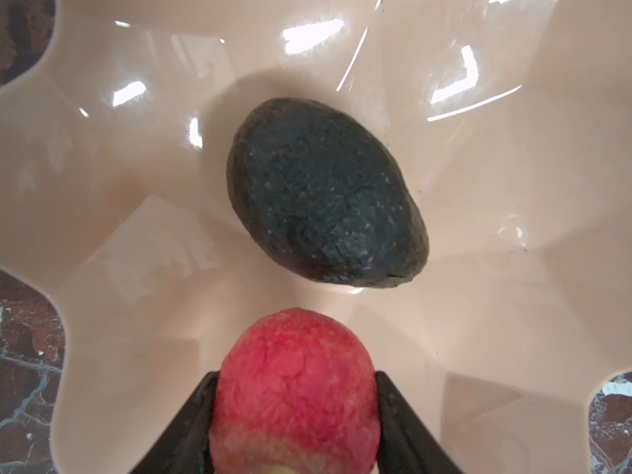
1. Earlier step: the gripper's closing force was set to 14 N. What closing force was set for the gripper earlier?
The closing force was set to 14 N.
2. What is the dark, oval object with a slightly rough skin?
It looks like an avocado.
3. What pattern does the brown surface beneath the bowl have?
Marble-like veins
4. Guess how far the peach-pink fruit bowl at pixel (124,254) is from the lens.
10.4 centimetres
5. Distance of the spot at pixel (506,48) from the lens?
10.9 centimetres
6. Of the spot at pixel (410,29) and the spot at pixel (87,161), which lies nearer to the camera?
the spot at pixel (87,161)
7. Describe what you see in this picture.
A gripper's dark fingers are around a red fruit, with a dark avocado nearby in a glossy, wavy-edged bowl on a veined surface.
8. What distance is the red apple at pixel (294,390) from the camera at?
7.2 centimetres
